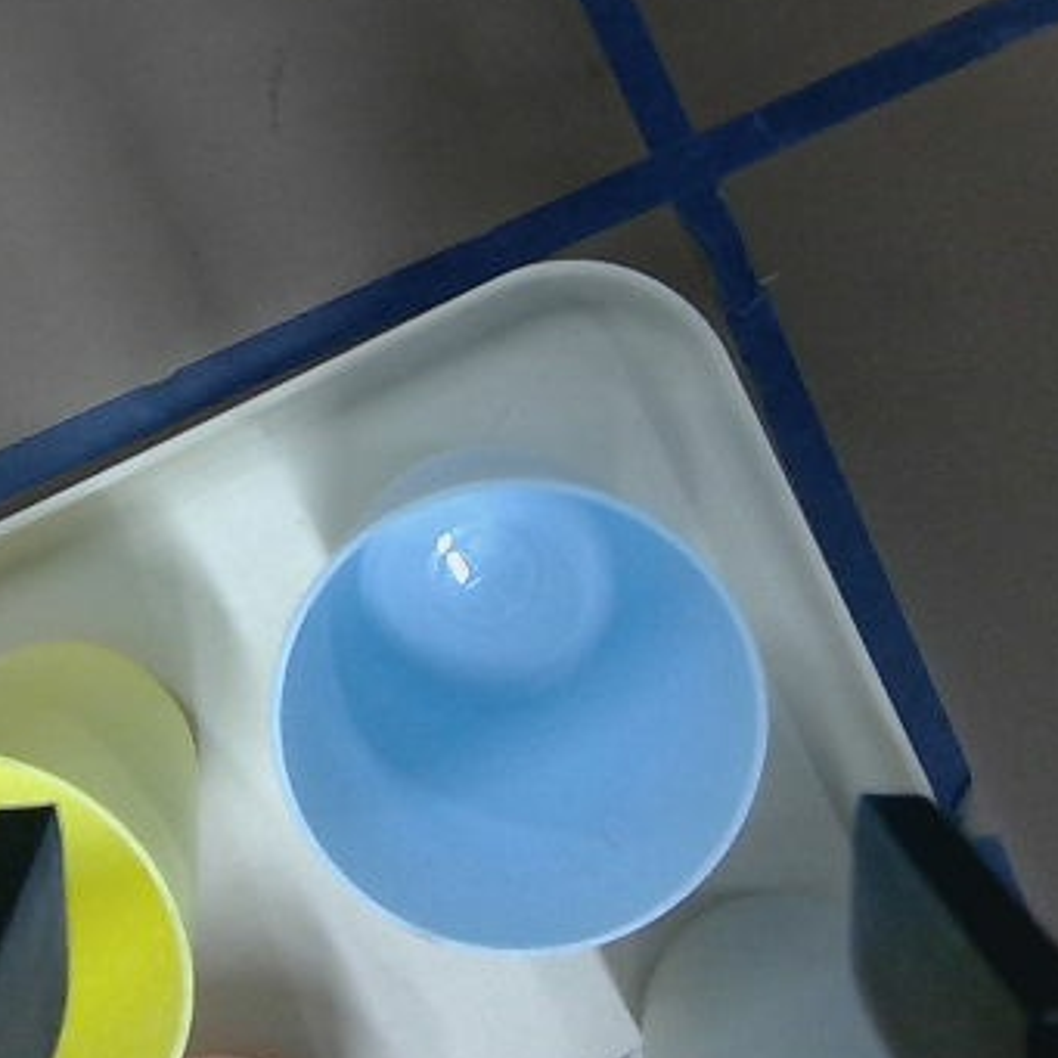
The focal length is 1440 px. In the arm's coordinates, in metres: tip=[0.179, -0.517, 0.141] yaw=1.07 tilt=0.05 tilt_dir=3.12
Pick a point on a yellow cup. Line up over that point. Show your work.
Yellow cup: pixel (66, 727)
Where the gripper would land: (422, 559)
Error right in the picture ≈ -0.063 m
Error up in the picture ≈ -0.016 m
Picture right, in the arm's axes = (cos(yaw), sin(yaw)) = (cos(1.07), sin(1.07)) = (0.480, 0.877)
Picture up, in the arm's axes = (-sin(yaw), cos(yaw)) = (-0.877, 0.480)
Move = error right × picture right + error up × picture up = -0.063 × (0.480, 0.877) + (-0.016) × (-0.877, 0.480) = (-0.016, -0.063) m
New position = tip + move = (0.179, -0.517) + (-0.016, -0.063) = (0.163, -0.580) m
Distance to move = √((-0.016)² + (-0.063)²) = 0.065 m
Lined up already (within 0.02 m)? 0.065 ≥ 0.02, so no
